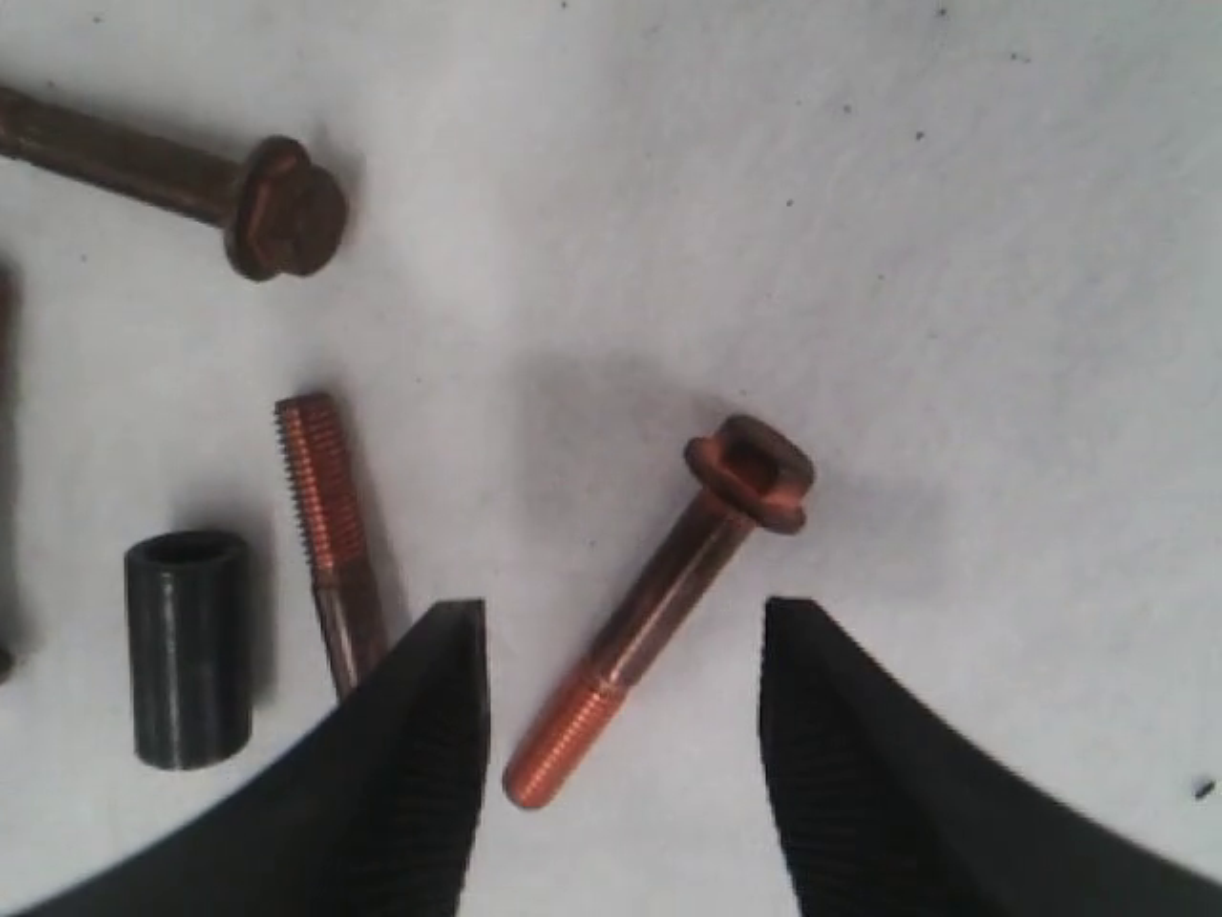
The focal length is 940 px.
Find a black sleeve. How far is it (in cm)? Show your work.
Position in the image: (193, 652)
Edges: (185, 532), (198, 768)
Apparent size = sqrt((198 - 185)**2 + (768 - 532)**2) = 236 px
Physical size ~ 3.7 cm
Distance from the camera = focal length * physical size / apparent size = 940 * 3.7 / 236 = 14.7 cm
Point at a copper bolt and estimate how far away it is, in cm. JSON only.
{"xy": [669, 583], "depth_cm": 14.1}
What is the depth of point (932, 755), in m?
0.080
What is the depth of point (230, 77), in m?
0.140
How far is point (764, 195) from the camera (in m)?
0.138
